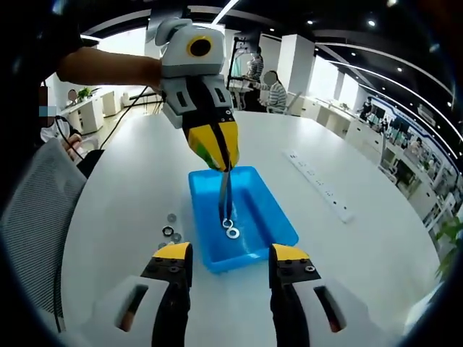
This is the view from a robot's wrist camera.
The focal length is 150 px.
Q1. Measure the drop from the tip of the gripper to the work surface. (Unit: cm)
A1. 8.7 cm

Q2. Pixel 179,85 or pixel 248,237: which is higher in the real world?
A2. pixel 179,85

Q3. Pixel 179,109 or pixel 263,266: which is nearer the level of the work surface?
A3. pixel 263,266

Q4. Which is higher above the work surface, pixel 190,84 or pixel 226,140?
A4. pixel 190,84

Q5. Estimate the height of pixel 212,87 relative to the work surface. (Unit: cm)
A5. 19.2 cm

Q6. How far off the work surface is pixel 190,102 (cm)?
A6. 17.9 cm

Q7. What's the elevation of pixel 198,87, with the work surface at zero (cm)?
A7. 19.2 cm

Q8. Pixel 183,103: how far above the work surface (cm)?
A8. 17.8 cm

